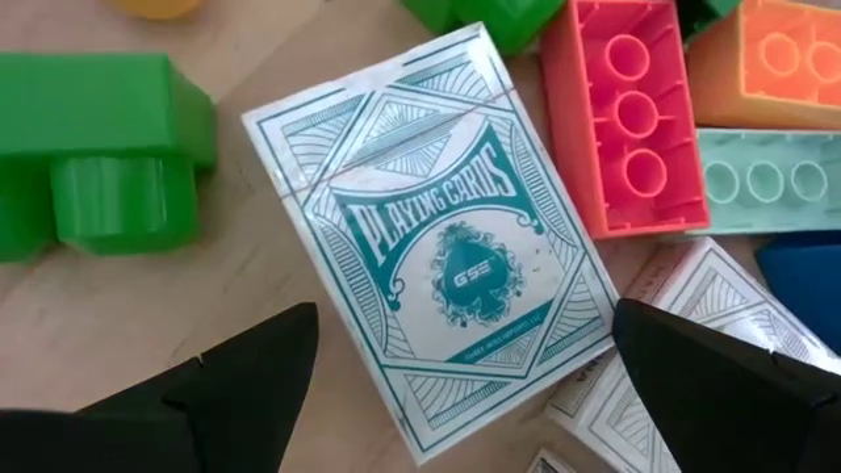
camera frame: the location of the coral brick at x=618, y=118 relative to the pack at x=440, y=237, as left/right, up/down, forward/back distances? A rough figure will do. 2 inches to the right; 1 inch up; 0 inches forward
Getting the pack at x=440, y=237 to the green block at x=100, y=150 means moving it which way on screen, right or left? left
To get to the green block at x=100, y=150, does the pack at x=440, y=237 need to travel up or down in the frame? up
